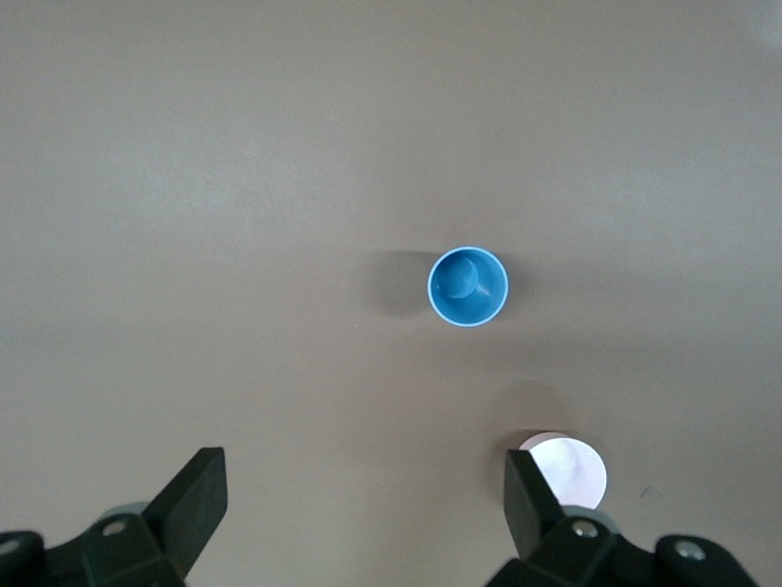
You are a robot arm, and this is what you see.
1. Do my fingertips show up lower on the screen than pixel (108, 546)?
no
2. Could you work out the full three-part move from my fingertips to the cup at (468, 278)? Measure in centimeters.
right: 10.1 centimetres / up: 5.0 centimetres / forward: 42.9 centimetres
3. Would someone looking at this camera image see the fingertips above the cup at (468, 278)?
no
